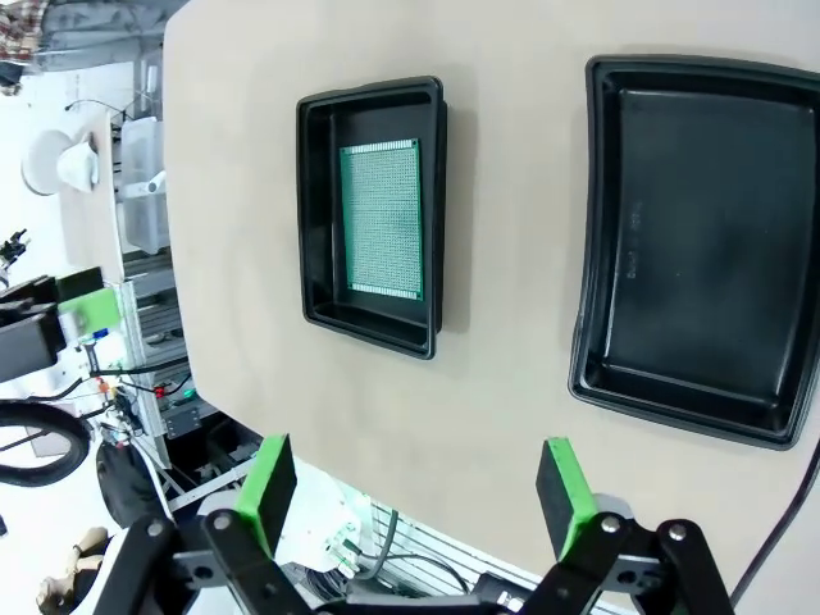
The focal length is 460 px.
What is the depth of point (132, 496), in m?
1.406
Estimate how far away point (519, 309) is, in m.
0.297
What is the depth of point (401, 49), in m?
0.298
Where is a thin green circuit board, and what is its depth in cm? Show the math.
Pixel: (379, 172)
Opposite edges: (378, 143), (385, 293)
Apparent size = sqrt((385 - 378)**2 + (293 - 143)**2) = 150 px
Physical size ~ 11.9 cm
Depth = focal length * physical size / apparent size = 460 * 11.9 / 150 = 36.5 cm
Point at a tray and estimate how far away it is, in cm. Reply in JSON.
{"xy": [696, 327], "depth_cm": 22.5}
